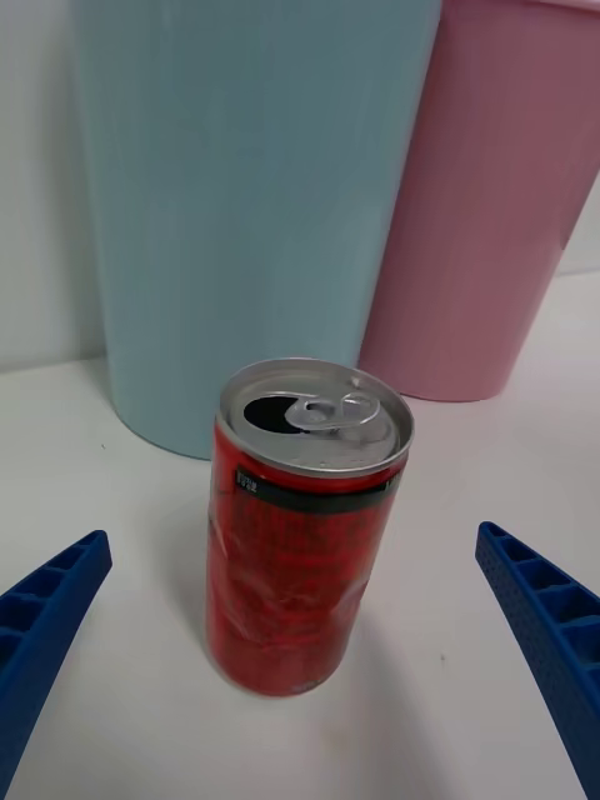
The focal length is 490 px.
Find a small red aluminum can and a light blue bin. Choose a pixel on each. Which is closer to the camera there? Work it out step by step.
Small red aluminum can: at (308, 538), depth ≈ 12.0 cm
Light blue bin: at (251, 188), depth ≈ 19.0 cm
Compare the depths: 12.0 < 19.0
Answer: small red aluminum can
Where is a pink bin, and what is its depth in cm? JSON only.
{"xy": [501, 201], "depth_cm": 27.3}
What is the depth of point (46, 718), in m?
0.15
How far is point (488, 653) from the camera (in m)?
0.18
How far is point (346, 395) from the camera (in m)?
0.14
